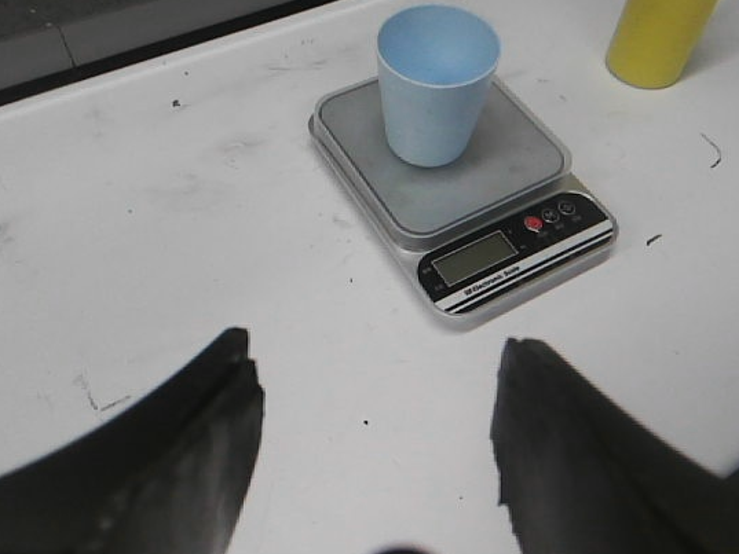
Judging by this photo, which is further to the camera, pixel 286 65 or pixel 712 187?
pixel 286 65

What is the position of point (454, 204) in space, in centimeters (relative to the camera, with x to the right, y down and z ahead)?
(5.6, -4.8, 43.6)

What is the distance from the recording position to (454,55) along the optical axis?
1.404ft

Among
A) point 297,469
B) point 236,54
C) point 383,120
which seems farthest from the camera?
point 236,54

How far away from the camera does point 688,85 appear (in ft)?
1.833

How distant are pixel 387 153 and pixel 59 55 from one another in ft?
0.912

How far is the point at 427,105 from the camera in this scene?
15.37 inches

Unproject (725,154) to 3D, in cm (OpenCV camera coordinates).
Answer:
(27.7, -9.5, 51.5)

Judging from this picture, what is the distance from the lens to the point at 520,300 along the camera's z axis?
0.436 metres

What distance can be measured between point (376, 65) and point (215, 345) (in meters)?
0.495

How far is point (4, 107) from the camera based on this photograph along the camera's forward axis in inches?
20.74

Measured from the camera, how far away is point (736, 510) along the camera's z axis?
0.071 m

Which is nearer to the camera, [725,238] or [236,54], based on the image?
[725,238]

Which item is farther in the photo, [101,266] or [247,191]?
[247,191]

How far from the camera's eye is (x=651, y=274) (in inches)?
17.83

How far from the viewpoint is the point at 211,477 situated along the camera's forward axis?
9.6 cm

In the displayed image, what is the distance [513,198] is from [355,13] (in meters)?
0.273

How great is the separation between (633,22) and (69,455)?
0.553 m

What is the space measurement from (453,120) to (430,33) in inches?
2.55

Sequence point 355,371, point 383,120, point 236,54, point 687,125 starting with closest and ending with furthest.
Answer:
point 355,371
point 383,120
point 687,125
point 236,54

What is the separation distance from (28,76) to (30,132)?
0.173 ft

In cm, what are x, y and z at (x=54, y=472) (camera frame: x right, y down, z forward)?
(-3.3, 2.1, 7.5)

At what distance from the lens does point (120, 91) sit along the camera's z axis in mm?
540
